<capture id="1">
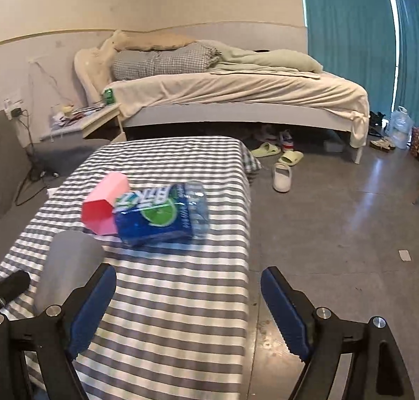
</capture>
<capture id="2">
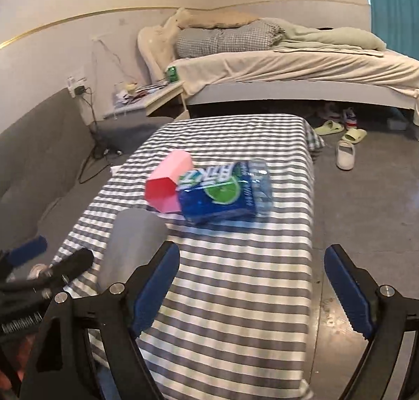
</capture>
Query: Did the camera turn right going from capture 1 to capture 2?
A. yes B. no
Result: B
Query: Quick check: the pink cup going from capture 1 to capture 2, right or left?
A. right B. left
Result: A
